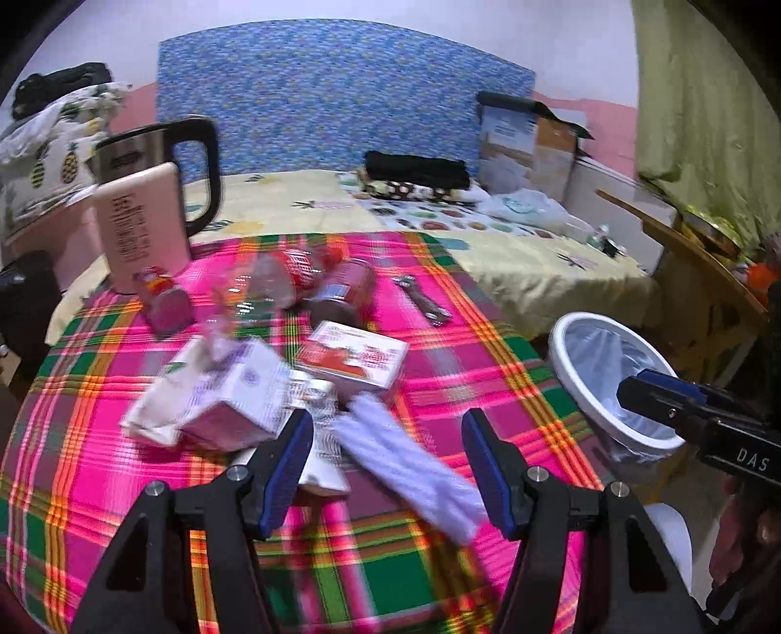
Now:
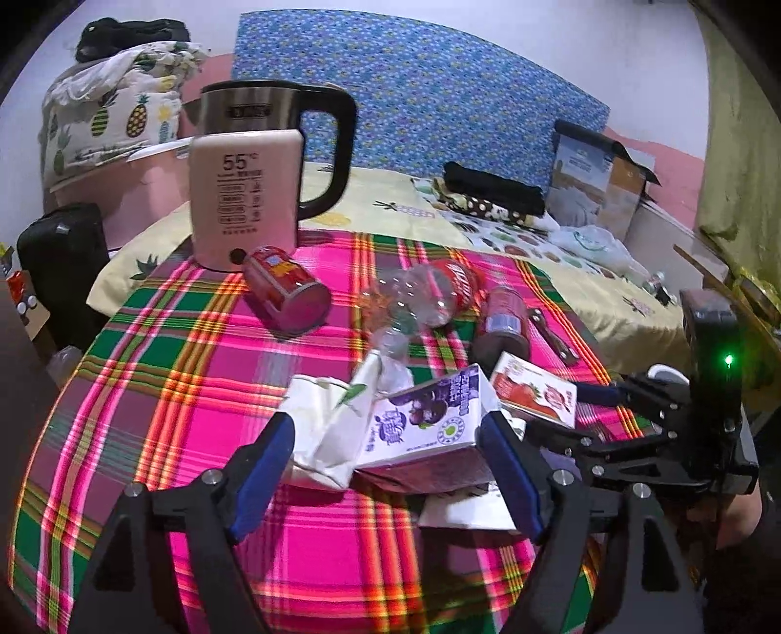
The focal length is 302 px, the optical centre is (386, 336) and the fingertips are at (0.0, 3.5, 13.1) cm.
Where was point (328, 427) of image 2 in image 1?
[150, 396]
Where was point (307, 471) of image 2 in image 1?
[140, 430]
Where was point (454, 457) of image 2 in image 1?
[221, 413]
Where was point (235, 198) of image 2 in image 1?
[127, 232]
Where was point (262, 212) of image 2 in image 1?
[150, 239]
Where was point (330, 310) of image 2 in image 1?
[195, 311]
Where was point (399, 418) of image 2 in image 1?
[202, 386]
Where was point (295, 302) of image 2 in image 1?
[161, 309]
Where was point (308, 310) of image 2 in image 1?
[175, 314]
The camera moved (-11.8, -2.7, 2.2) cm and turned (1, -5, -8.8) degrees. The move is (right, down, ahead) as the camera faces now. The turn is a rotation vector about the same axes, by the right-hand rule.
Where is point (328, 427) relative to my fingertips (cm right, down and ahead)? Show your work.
Match in image 1: (150, 396)
Lens distortion: too large to triangulate
Depth by eye ≈ 13.9 cm
Right of the camera ≈ -2.8 cm
Down from the camera ≈ 4.4 cm
Offset = (right, down, depth) − fingertips = (-2.8, 4.4, 13.9) − (0.0, 3.5, 13.1) = (-2.8, 0.9, 0.8) cm
Would closing now pinch that exact spot? maybe
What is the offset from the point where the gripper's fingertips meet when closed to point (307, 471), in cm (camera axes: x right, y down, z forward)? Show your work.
Match in image 1: (140, 430)
Lens distortion: too large to triangulate
Depth by eye ≈ 12.6 cm
Right of the camera ≈ -3.6 cm
Down from the camera ≈ 6.3 cm
Offset = (right, down, depth) − fingertips = (-3.6, 6.3, 12.6) − (0.0, 3.5, 13.1) = (-3.6, 2.8, -0.5) cm
Would closing now pinch that exact spot? no
